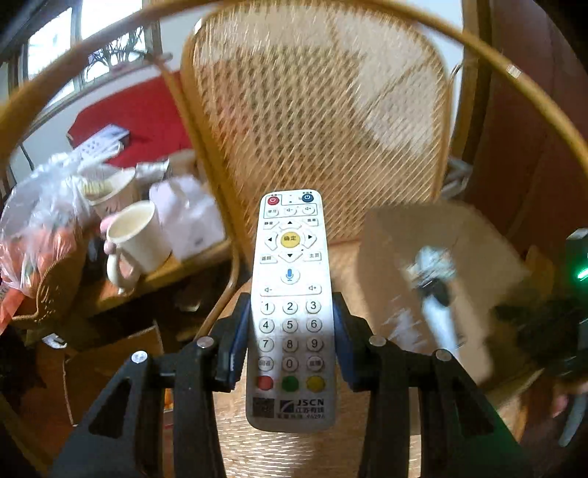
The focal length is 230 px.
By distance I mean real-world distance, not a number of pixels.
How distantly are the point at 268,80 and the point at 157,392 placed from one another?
285 millimetres

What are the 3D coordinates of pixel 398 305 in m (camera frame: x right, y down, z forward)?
(0.097, 0.058, 0.181)

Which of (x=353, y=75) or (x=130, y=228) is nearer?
(x=353, y=75)

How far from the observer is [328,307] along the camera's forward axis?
4.31 inches

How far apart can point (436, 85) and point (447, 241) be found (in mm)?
246

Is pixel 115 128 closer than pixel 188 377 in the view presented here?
No

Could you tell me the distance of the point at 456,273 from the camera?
27.3 centimetres

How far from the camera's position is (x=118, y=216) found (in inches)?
12.50

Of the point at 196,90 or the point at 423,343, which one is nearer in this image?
the point at 423,343

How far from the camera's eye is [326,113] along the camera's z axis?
24.6cm

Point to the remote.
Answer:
[290, 312]

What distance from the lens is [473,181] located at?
0.82m

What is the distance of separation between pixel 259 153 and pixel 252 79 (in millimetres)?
91

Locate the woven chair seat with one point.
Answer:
[353, 264]

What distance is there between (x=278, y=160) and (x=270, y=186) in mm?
34

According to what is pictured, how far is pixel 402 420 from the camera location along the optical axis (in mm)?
42

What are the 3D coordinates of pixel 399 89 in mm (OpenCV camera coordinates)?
(153, -212, 240)

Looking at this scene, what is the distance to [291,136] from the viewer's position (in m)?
0.26

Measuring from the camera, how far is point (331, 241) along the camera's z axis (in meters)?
0.36
